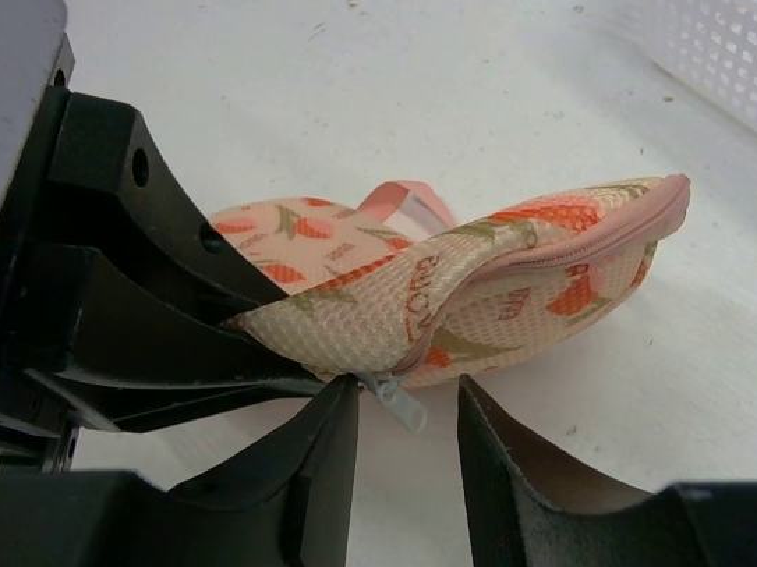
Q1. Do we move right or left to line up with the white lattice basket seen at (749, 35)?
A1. right

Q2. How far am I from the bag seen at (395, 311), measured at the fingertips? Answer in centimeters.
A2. 2.9 centimeters

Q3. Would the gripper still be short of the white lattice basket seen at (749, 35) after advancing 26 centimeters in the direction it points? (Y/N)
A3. N

